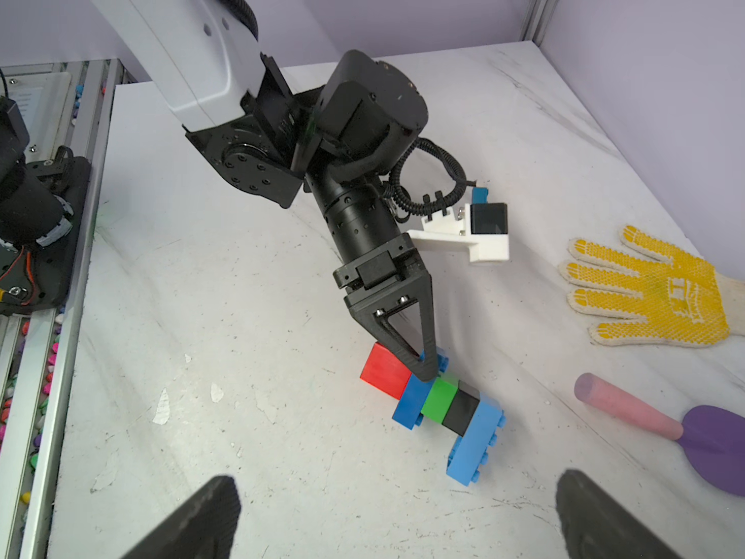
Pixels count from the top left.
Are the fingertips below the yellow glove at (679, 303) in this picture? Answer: yes
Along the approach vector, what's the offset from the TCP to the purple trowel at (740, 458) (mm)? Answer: 157 mm
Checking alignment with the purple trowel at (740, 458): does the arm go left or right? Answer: right
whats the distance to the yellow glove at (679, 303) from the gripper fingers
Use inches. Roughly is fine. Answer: 17 in
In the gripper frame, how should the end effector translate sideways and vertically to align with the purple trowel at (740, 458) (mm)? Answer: 312 mm to the right, 173 mm down
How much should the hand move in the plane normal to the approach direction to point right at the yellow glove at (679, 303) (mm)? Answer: 321 mm to the right, 91 mm down
